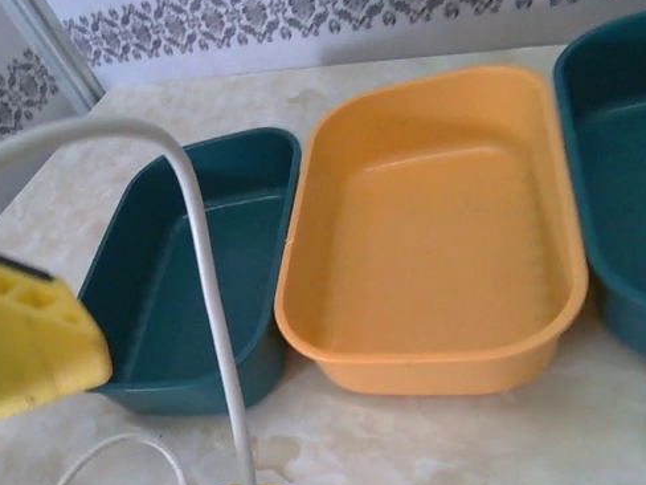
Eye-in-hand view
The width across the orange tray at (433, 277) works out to 163 mm.
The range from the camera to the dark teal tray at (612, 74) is 361 mm.
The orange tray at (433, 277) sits 357 mm from the camera.
